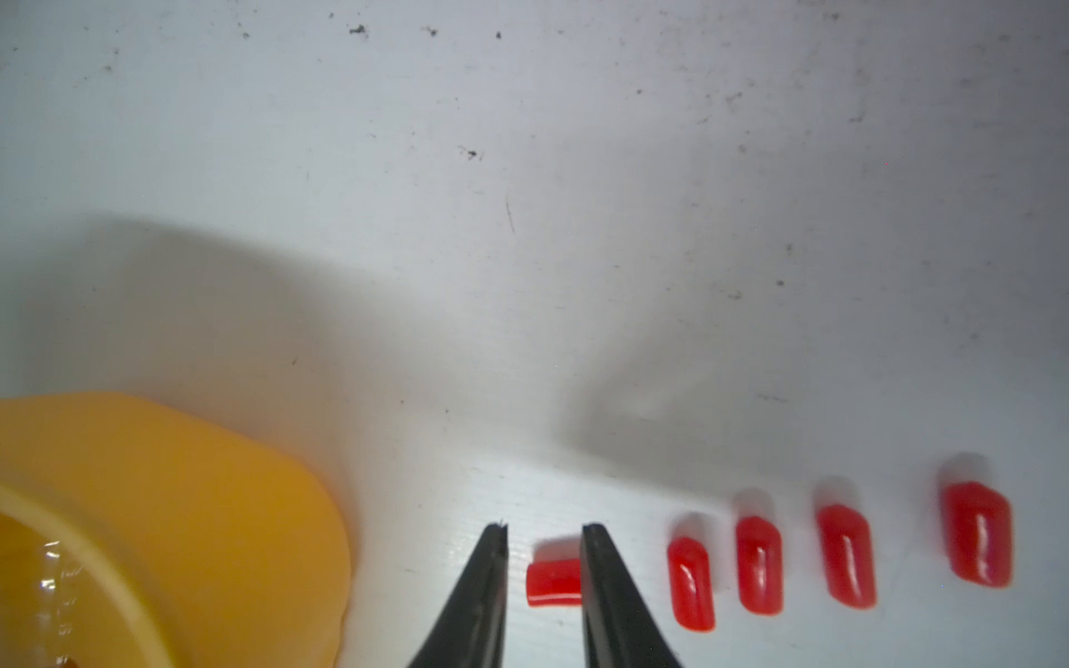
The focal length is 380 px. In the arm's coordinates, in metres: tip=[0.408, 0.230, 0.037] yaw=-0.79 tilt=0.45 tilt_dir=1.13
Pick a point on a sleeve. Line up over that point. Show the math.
Sleeve: at (555, 580)
Spot straight below the gripper: (551, 494)
Error right in the picture ≈ 0.002 m
Error up in the picture ≈ -0.025 m
Picture right, in the arm's axes = (cos(yaw), sin(yaw)) = (cos(-0.79), sin(-0.79)) = (0.704, -0.710)
Picture up, in the arm's axes = (-sin(yaw), cos(yaw)) = (0.710, 0.704)
Move = error right × picture right + error up × picture up = 0.002 × (0.704, -0.710) + (-0.025) × (0.710, 0.704) = (-0.016, -0.019) m
New position = tip + move = (0.408, 0.230) + (-0.016, -0.019) = (0.392, 0.211) m
Distance to move = √((-0.016)² + (-0.019)²) = 0.025 m
Lined up before the move (within 0.02 m)? 0.025 ≥ 0.02, so no
